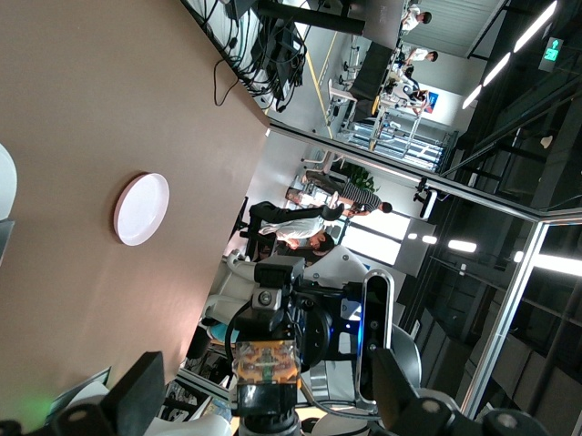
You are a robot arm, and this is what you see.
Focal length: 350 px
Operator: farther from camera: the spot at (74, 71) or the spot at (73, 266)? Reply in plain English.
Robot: Of the spot at (74, 71) and the spot at (73, 266), the camera is farther from the spot at (73, 266).
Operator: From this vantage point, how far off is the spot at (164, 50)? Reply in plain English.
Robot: The depth of the spot at (164, 50) is 29.5 inches.
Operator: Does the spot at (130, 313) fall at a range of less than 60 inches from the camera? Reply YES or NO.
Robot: YES.
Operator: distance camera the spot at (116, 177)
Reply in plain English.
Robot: The spot at (116, 177) has a depth from the camera of 29.2 inches.
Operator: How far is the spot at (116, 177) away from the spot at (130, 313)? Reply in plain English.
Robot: The 3D distance between the spot at (116, 177) and the spot at (130, 313) comes to 17.2 inches.
